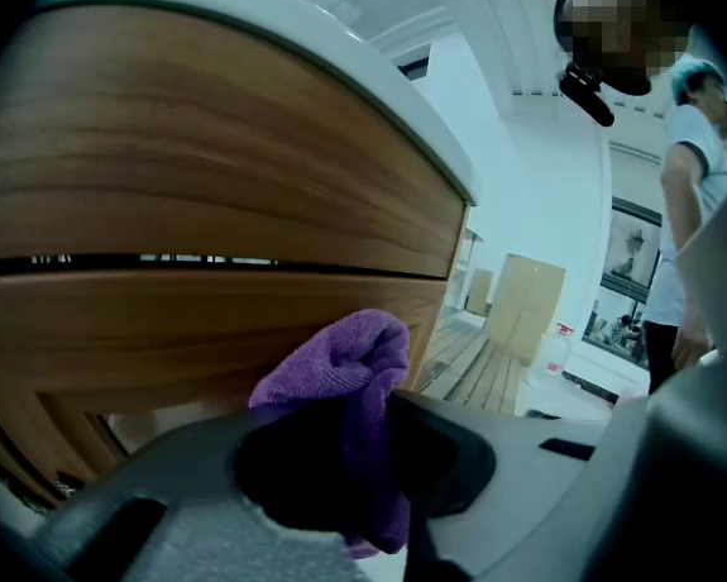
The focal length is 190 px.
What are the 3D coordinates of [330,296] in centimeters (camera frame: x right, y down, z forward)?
(-1.3, 0.2, 7.6)

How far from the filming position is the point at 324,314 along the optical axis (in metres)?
0.08

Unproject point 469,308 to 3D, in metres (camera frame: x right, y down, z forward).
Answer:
(1.142, 0.180, 1.906)

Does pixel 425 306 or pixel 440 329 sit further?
pixel 440 329

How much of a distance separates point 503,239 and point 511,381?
140.9cm

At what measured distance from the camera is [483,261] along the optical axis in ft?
6.11

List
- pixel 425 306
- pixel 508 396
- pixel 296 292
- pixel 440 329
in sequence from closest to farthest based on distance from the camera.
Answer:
pixel 296 292
pixel 425 306
pixel 508 396
pixel 440 329

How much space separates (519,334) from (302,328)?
2.19m

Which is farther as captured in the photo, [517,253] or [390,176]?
[517,253]

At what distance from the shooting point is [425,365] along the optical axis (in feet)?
2.93

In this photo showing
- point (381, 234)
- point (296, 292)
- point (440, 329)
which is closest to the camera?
point (296, 292)

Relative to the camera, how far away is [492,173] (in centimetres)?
171.9

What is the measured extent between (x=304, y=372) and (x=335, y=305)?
33 millimetres

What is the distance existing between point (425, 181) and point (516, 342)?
2145mm

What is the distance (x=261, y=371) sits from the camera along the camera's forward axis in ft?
0.25

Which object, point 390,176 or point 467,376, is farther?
point 467,376

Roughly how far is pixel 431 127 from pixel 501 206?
2313mm

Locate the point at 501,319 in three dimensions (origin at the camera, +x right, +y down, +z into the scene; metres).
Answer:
(1.397, 0.283, 1.694)

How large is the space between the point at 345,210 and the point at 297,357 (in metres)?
0.07

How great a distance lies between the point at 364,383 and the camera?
8.8cm

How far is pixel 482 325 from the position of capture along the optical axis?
179.5 cm

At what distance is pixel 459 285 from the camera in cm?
183.1

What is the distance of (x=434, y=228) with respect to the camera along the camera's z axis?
123mm
